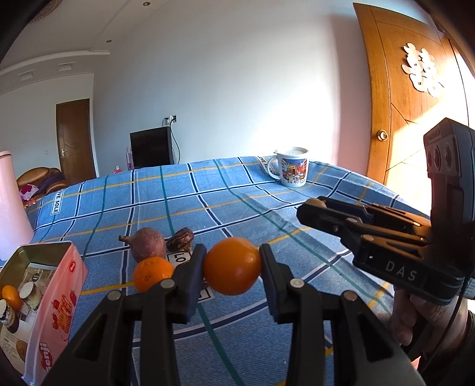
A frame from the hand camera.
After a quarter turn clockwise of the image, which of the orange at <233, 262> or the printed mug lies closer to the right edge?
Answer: the printed mug
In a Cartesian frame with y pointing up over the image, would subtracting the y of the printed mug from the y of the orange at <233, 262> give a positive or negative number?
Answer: negative
